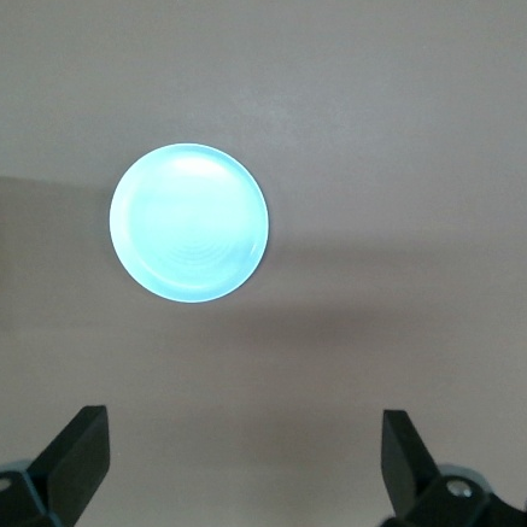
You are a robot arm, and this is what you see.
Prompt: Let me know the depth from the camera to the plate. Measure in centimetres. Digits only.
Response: 55.4

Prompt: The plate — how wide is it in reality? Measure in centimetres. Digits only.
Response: 18.6

